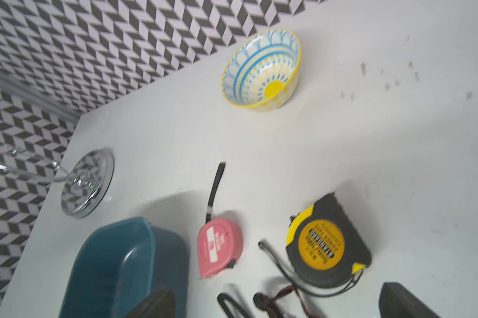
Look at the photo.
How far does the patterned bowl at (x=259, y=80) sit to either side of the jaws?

5mm left

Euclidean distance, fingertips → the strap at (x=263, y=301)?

14mm

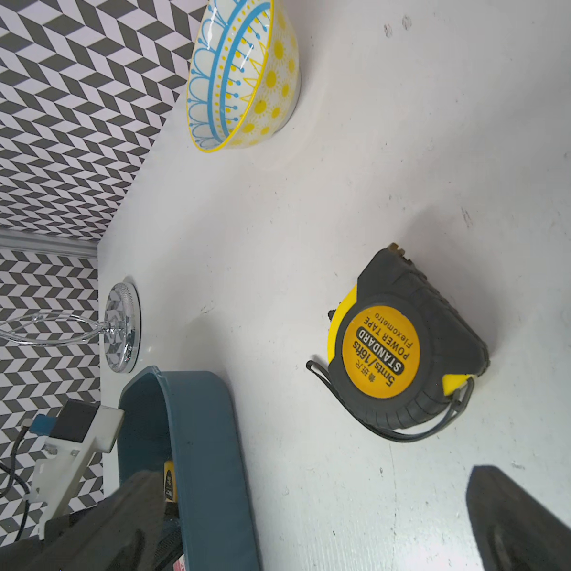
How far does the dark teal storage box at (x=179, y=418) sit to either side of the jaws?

88mm left

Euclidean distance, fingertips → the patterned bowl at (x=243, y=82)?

293mm

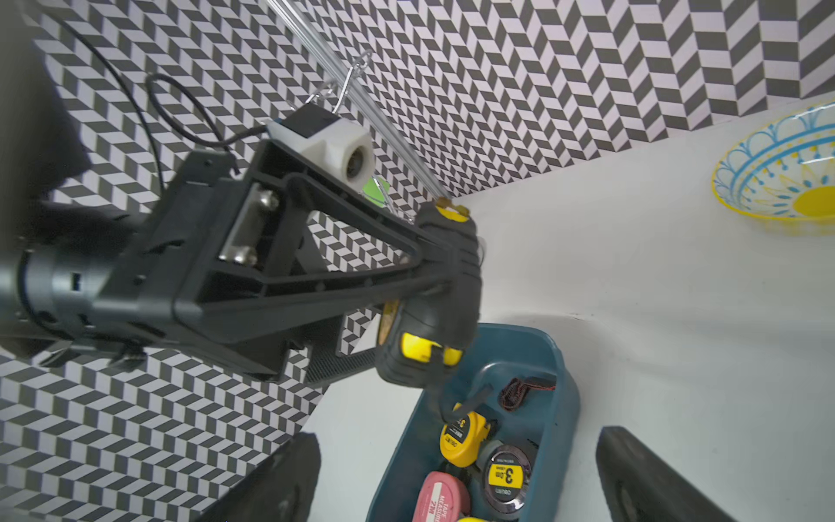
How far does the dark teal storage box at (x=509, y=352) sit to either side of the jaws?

81mm right

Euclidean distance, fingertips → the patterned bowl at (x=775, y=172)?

363mm

